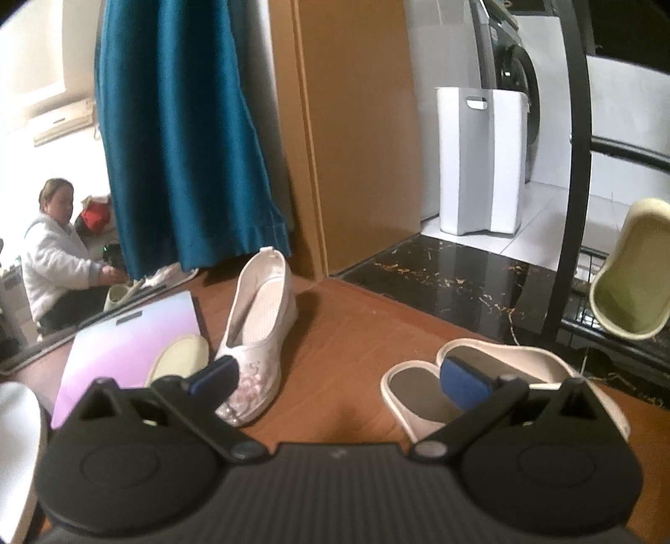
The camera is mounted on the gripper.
1. Given 500 mm, is pixel (393, 376) nearer the camera than that?
Yes
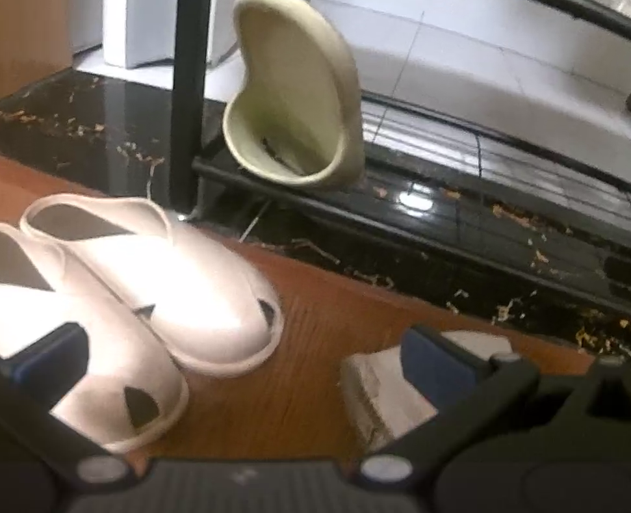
2. Given 540 mm, is pixel (77, 24) nearer the camera than that?
No
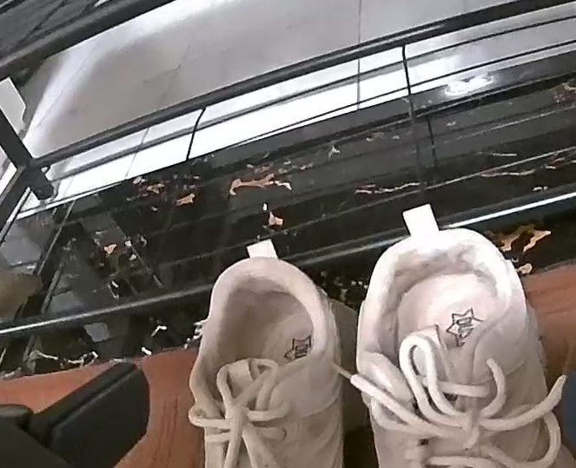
3. Given 1000 mm, is pixel (203, 123) nearer the camera than that?
Yes
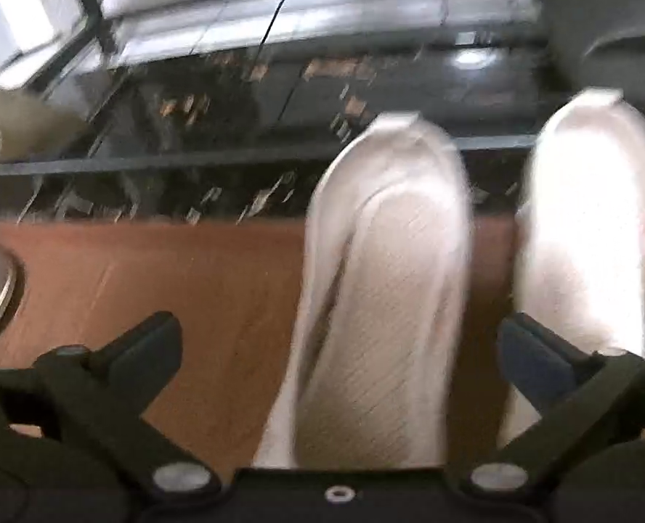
4. Given 700 mm, is pixel (157, 180) nearer the camera than that?
Yes
